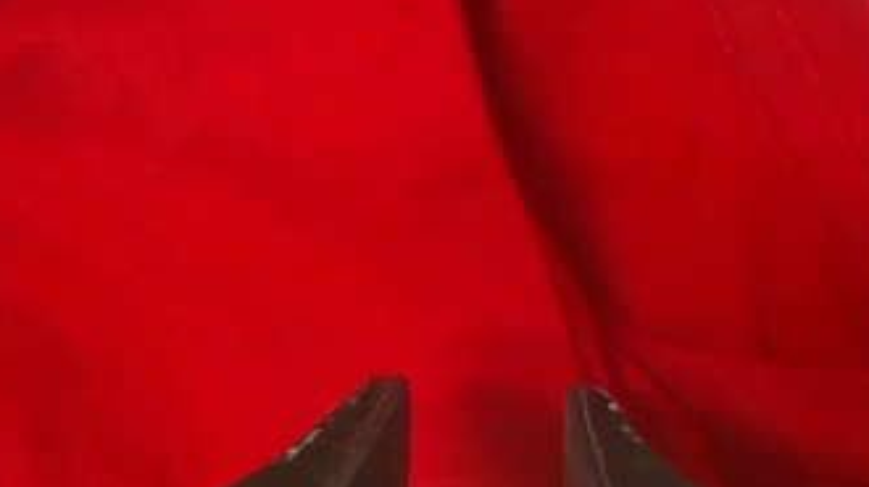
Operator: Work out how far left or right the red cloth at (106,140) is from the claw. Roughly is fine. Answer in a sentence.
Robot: Measured left/right from the fingertips, the red cloth at (106,140) sits 3 inches left.
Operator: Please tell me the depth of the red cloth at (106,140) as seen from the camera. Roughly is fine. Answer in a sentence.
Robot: Measured from the camera, the red cloth at (106,140) is 8 inches away.
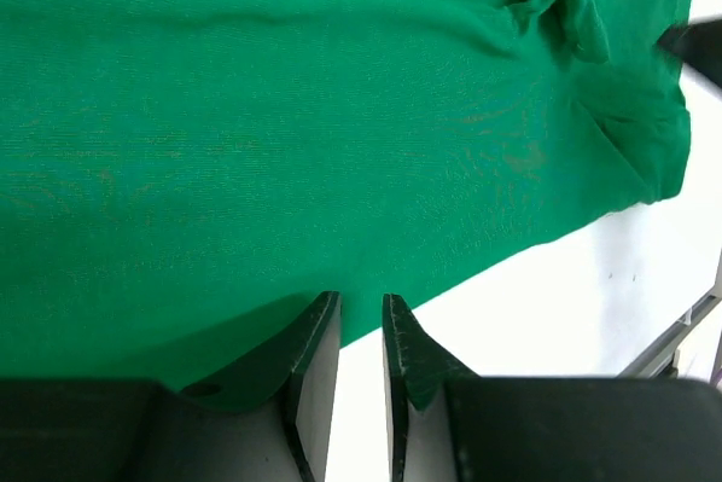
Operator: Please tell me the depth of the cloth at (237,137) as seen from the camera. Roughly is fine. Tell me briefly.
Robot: Measured from the camera, the cloth is 5 inches away.
